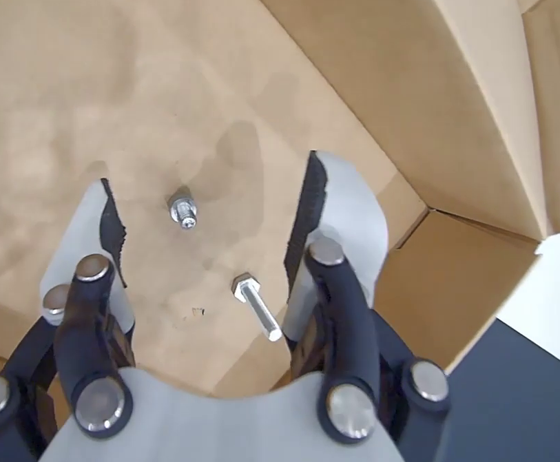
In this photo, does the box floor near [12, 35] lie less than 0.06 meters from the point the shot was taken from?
No.
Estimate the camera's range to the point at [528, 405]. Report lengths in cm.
68.8 centimeters.
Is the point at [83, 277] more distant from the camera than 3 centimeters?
Yes.
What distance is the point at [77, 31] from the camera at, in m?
0.104 meters.
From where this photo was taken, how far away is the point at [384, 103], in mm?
151 millimeters.
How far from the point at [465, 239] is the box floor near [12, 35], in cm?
24.0 centimeters.
